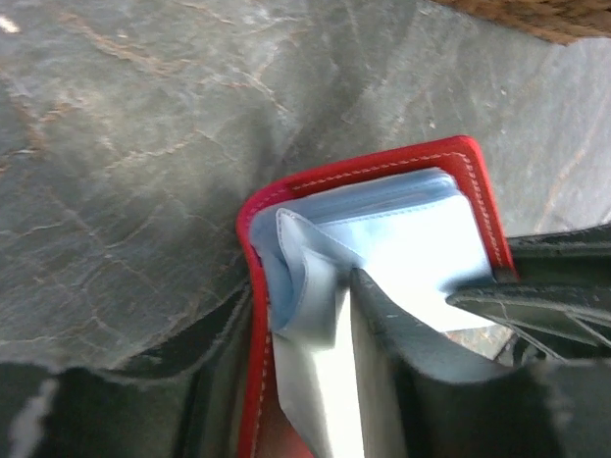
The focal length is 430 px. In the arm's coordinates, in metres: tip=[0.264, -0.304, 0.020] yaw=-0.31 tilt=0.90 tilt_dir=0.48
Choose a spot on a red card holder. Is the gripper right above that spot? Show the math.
Red card holder: at (312, 182)
Going straight down, the gripper lands at: (283, 266)
Offset right in the image ~ 0.002 m
Offset up in the image ~ 0.033 m
Image right, in the arm's axes = (cos(yaw), sin(yaw)) = (cos(-0.31), sin(-0.31)) = (0.952, -0.305)
Image up, in the arm's axes = (-sin(yaw), cos(yaw)) = (0.305, 0.952)
Move = offset right * image right + offset up * image up = 0.002 * (0.952, -0.305) + 0.033 * (0.305, 0.952) = (0.012, 0.031) m
New position = tip + move = (0.264, -0.304) + (0.012, 0.031) = (0.276, -0.273) m
Distance to move = sqrt(0.012**2 + 0.031**2) = 0.033 m
Lined up (within 0.02 m)? 0.033 >= 0.02, so no
